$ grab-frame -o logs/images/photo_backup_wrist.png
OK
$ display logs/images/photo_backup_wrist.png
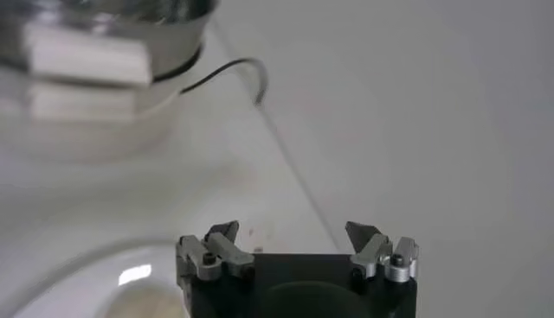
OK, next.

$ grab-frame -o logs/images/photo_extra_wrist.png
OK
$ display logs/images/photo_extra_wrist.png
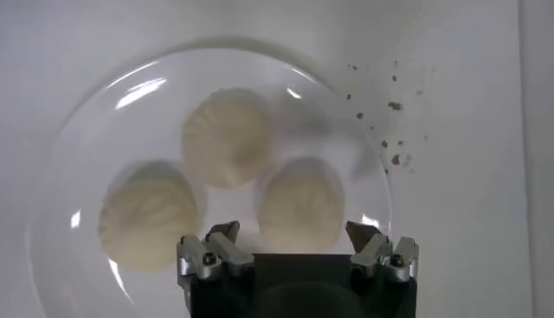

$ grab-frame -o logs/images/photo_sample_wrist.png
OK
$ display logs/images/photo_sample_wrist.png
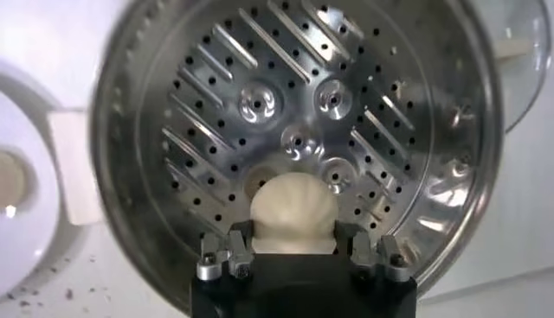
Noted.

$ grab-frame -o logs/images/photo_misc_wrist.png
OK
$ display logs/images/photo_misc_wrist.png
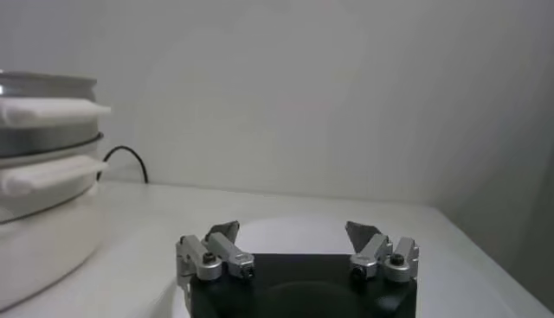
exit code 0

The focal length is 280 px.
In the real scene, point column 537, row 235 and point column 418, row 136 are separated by 34.4 centimeters, point to point.
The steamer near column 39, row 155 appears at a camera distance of 26.5 centimeters.
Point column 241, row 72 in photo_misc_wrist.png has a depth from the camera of 58.3 centimeters.
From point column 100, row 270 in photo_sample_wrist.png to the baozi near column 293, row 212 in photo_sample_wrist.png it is 33.2 centimeters.
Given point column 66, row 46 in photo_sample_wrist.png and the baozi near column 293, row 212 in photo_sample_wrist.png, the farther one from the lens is point column 66, row 46 in photo_sample_wrist.png.
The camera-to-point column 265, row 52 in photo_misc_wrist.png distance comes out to 56.8 centimeters.
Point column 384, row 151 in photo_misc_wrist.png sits 59.2 centimeters from the camera.
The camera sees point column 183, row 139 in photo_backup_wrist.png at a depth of 42.4 centimeters.
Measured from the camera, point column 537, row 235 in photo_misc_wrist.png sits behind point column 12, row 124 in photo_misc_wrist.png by 36.9 centimeters.
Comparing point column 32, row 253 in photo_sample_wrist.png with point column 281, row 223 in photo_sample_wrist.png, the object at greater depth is point column 32, row 253 in photo_sample_wrist.png.
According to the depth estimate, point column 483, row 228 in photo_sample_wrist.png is 49.9 centimeters from the camera.
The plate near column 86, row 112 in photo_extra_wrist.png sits 24.4 centimeters from the camera.
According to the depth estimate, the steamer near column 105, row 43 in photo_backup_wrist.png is 26.6 centimeters from the camera.
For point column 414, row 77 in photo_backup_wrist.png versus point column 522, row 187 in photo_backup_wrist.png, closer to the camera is point column 522, row 187 in photo_backup_wrist.png.
